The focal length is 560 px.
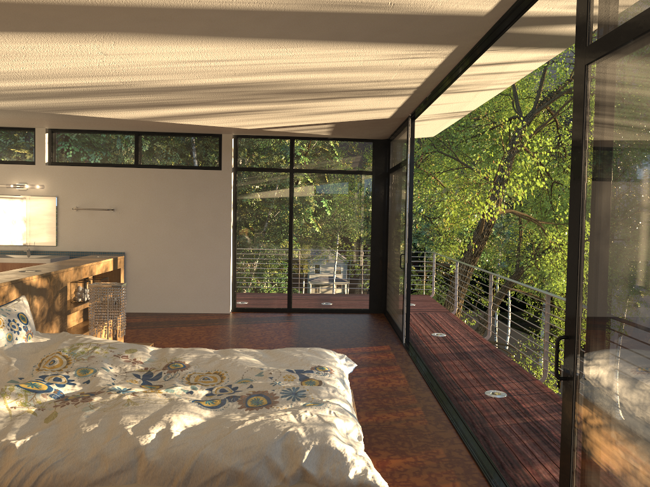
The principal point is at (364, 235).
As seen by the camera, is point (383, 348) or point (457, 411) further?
point (383, 348)

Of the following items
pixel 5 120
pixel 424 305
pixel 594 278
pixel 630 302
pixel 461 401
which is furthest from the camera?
pixel 424 305

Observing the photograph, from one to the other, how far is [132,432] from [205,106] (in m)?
2.70

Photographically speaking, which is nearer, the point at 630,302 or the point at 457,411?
the point at 630,302

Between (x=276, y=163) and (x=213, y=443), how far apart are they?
6110 mm

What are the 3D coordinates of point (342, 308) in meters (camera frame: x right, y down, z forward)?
(-0.31, 1.05, 8.02)

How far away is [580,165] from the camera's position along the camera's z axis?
202cm

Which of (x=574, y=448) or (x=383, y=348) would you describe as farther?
(x=383, y=348)

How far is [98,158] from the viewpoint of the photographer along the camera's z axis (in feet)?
25.1

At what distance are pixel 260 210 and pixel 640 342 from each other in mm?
6668

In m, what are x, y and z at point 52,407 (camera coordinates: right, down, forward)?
(-1.29, 0.71, 2.32)

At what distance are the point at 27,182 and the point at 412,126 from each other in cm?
524

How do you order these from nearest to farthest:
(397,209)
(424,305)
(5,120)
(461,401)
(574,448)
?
(574,448) < (461,401) < (5,120) < (397,209) < (424,305)

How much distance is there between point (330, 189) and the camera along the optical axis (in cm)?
794

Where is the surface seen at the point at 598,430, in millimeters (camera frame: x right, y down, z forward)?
(779, 653, 1870)

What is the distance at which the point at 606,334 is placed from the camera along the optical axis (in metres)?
1.83

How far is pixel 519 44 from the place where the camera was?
3.59 meters

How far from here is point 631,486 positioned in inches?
65.5

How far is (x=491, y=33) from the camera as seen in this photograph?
3208mm

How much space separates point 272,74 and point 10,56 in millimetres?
1421

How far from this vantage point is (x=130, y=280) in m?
7.67

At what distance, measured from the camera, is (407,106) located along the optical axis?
213 inches

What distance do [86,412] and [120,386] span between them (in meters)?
0.39
